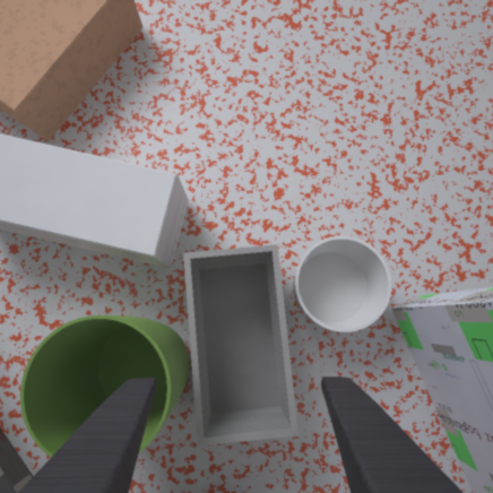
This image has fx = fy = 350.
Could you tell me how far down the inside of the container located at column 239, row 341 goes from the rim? 4 centimetres
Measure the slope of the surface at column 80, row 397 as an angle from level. 88°
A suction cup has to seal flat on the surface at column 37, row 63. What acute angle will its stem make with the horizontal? 90°
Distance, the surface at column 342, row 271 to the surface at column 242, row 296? 6 centimetres
